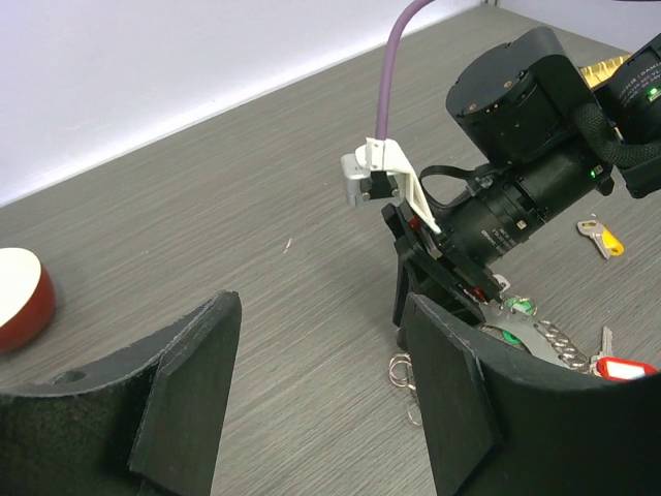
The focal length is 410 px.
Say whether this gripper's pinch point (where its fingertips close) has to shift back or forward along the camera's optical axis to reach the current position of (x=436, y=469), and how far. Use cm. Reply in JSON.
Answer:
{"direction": "back", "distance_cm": 3.8}

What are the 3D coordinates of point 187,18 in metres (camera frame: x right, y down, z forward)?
(-0.213, -0.344, 0.595)

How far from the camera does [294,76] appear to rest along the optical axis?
735 mm

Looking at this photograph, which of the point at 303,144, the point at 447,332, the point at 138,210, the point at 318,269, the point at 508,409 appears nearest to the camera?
the point at 508,409

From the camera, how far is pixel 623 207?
0.460 metres

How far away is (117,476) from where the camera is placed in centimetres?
6.6

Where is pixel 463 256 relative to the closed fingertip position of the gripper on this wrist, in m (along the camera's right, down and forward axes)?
(0.096, -0.014, 0.136)

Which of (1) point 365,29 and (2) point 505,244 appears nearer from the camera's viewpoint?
(2) point 505,244

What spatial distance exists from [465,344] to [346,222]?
0.401 m

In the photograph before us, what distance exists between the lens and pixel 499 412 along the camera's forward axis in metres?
0.070

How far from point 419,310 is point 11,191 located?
69.8 cm

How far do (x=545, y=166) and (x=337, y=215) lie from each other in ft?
0.882

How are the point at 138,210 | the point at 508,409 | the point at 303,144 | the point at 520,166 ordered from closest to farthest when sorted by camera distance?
the point at 508,409
the point at 520,166
the point at 138,210
the point at 303,144

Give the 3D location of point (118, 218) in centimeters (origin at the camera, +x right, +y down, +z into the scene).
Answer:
(-28.3, -4.2, 53.5)

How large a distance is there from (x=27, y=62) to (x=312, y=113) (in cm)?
38.7

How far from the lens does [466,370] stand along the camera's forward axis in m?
0.085

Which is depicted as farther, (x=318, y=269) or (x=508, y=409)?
(x=318, y=269)

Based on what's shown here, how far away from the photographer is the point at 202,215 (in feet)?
1.715

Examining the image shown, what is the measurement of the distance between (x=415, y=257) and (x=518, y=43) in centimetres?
14.7

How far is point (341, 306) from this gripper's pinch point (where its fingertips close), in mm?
270

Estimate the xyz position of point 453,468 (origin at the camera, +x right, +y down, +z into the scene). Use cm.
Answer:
(2.9, 5.2, 9.6)

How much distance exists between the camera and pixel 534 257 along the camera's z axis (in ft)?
1.408

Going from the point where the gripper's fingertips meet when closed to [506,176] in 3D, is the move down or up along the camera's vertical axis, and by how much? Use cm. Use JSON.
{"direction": "up", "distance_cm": 6.9}

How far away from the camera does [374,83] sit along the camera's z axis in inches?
26.91

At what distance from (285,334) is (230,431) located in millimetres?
100

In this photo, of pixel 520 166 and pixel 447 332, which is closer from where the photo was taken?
pixel 447 332

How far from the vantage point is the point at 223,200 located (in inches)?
21.10
